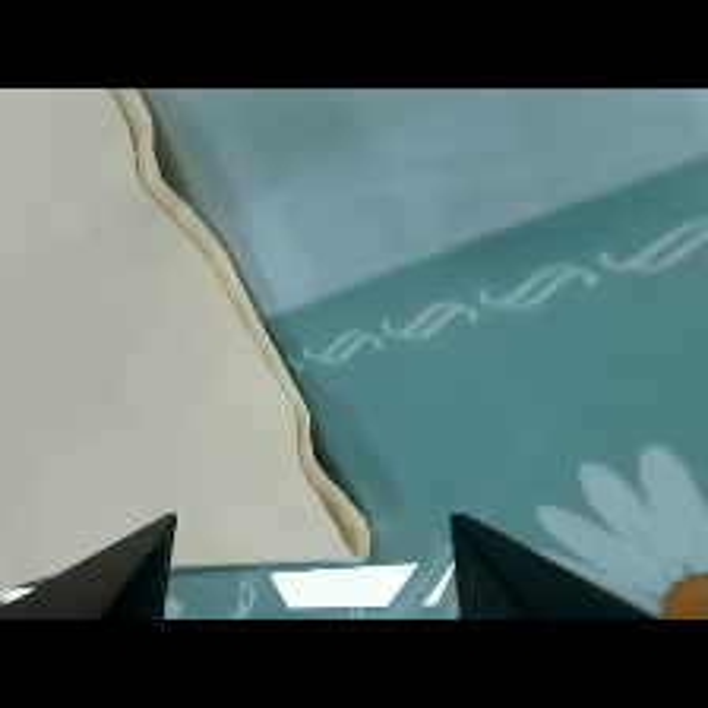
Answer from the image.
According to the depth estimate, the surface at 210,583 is 14 inches from the camera.
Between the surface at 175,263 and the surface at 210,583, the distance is 7 inches.
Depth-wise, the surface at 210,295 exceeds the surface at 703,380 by 3 inches.
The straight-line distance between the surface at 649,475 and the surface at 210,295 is 6 inches.
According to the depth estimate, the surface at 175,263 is 11 inches from the camera.
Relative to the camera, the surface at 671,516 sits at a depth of 8 inches.
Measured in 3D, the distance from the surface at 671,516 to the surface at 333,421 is 5 inches.
